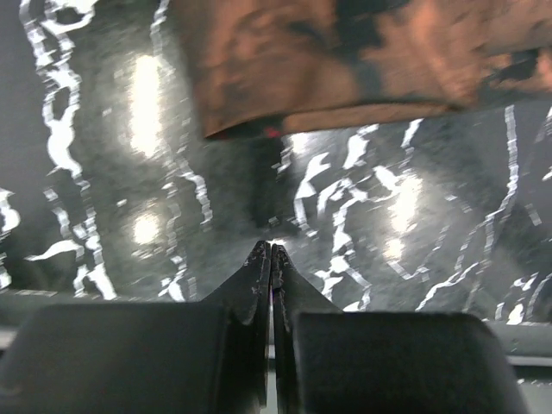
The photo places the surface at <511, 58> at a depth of 13.6 cm.
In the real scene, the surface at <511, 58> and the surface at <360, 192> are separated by 8.1 cm, point to point.
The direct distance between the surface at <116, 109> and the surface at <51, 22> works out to 3.5 cm.
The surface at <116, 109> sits 13.4 cm from the camera.
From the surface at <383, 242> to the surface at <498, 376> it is 14.1 cm.
